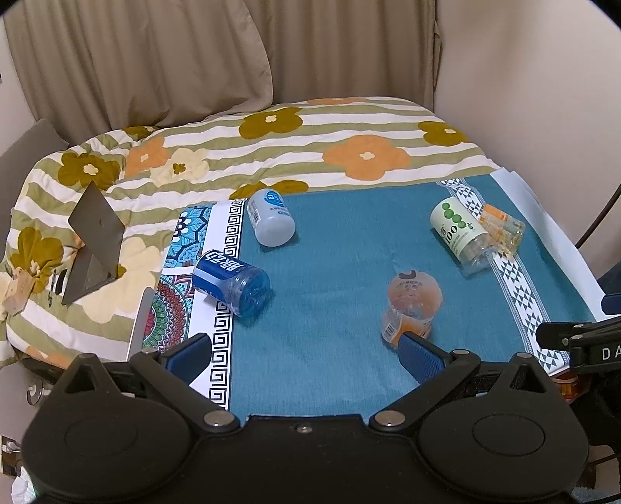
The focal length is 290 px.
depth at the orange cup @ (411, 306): 273 millimeters
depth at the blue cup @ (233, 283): 338 millimeters
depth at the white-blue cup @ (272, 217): 405 millimeters
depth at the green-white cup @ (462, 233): 366 millimeters
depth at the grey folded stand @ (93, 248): 599 millimeters
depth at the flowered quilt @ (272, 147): 989 millimeters
